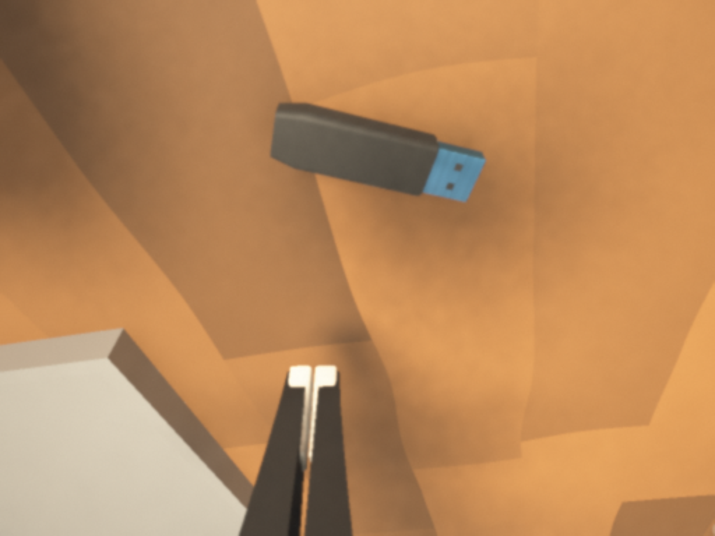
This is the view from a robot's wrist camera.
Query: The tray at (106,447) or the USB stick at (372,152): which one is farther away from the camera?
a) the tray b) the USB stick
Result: a
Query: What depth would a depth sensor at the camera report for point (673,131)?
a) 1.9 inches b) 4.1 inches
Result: b
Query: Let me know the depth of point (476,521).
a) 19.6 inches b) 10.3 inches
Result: b
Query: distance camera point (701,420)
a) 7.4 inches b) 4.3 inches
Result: a
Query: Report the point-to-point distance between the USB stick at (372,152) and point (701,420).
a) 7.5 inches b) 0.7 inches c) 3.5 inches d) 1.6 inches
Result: a
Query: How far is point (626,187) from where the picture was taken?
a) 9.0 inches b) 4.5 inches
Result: b
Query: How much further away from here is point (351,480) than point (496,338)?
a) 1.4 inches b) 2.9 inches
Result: b
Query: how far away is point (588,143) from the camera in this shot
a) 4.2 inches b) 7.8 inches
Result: a
